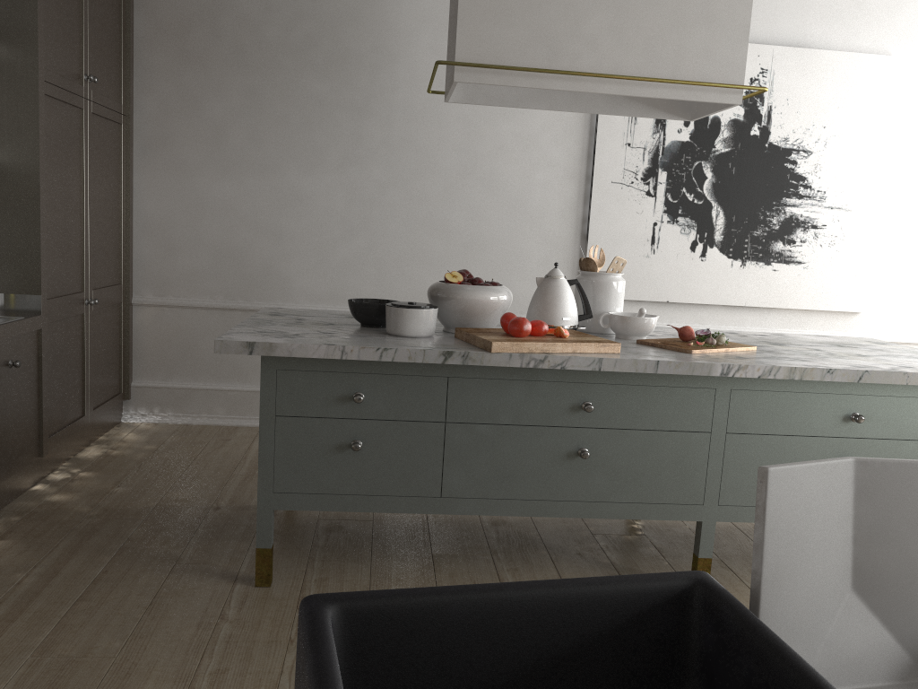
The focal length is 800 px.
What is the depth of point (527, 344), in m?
2.32
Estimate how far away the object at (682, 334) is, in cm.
255.8
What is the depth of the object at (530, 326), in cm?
231.1
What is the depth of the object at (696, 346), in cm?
253.2
